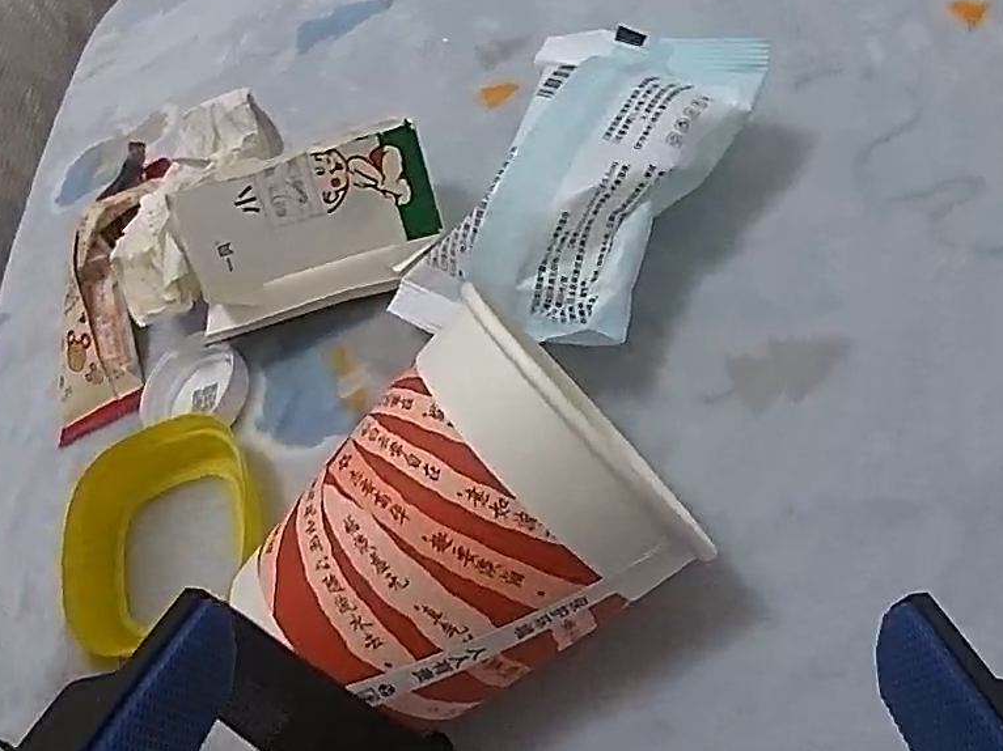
- Can I get the width of the paper cup seen at (479, 522)? Tell me briefly.
- Edge to edge, the paper cup seen at (479, 522) spans 0.056 meters.
- Tell me the distance from the viewpoint to the paper cup seen at (479, 522). Tell me briefly.
- The distance between the lens and the paper cup seen at (479, 522) is 0.129 meters.
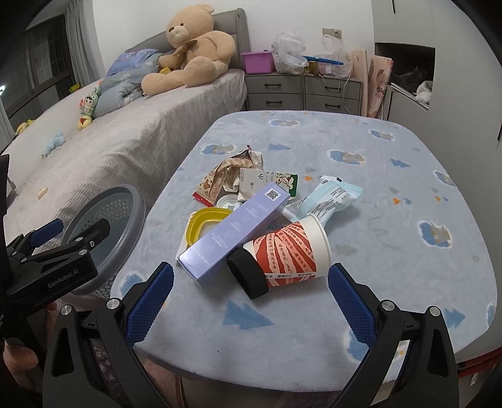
- Can I get the width of the red-and-white paper cup seen at (295, 252)? Tell me briefly.
- Edge to edge, the red-and-white paper cup seen at (295, 252) spans 0.068 meters.
- Tell me the distance from the viewpoint to the pale blue packet seen at (333, 194). Tell me briefly.
- The distance between the lens and the pale blue packet seen at (333, 194) is 0.241 meters.
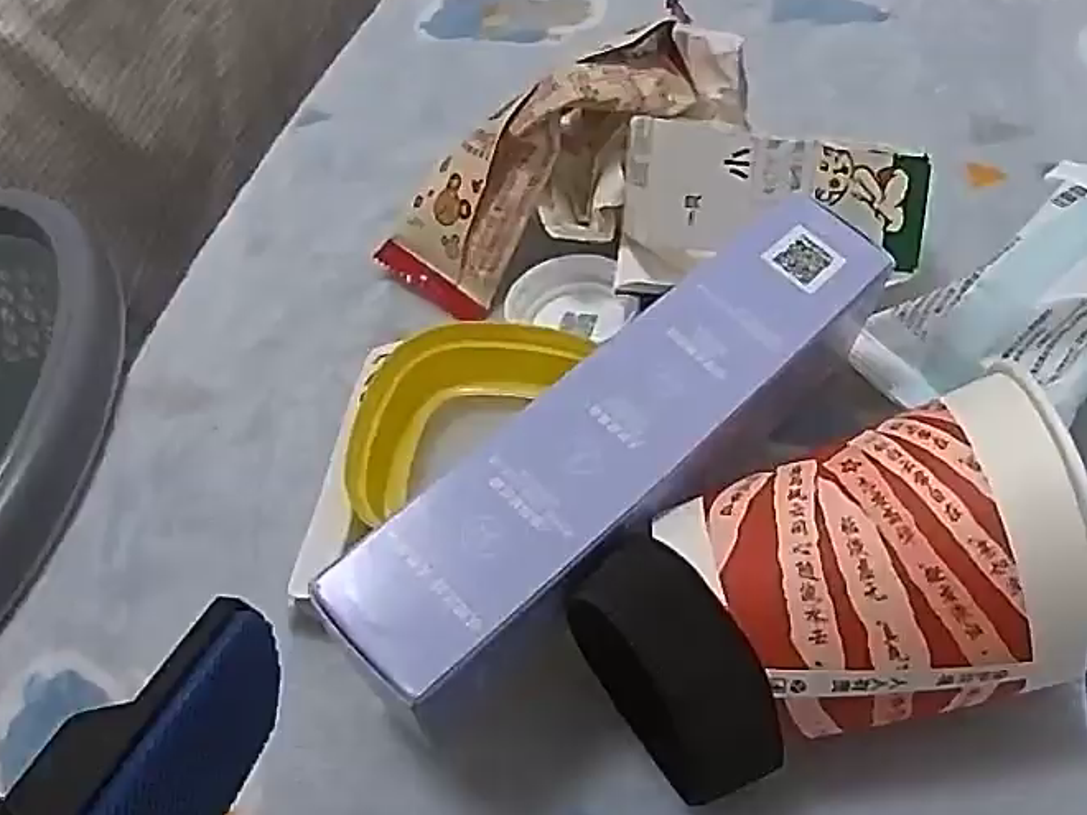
- Can I get the width of the lilac box seen at (697, 379)? Tell me briefly.
- Edge to edge, the lilac box seen at (697, 379) spans 0.033 meters.
- Tell me the distance from the viewpoint to the yellow lid seen at (440, 364). Tell me briefly.
- The distance between the lens and the yellow lid seen at (440, 364) is 0.280 meters.
